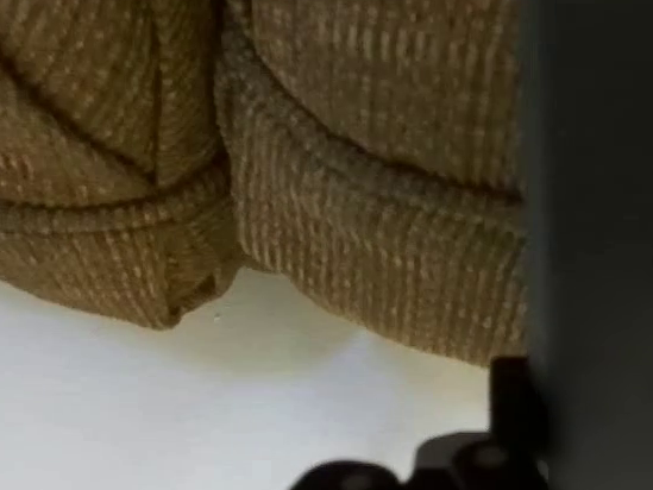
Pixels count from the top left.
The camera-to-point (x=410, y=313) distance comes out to 8.5 inches.
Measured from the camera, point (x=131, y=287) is 10.0 inches away.
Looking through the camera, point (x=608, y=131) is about 4.0 inches away.
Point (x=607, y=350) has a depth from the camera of 5.0 inches.
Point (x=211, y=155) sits 9.0 inches from the camera.
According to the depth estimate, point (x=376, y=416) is 12.7 inches from the camera.
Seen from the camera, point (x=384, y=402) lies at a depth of 12.7 inches.
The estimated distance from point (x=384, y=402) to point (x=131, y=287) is 4.4 inches.
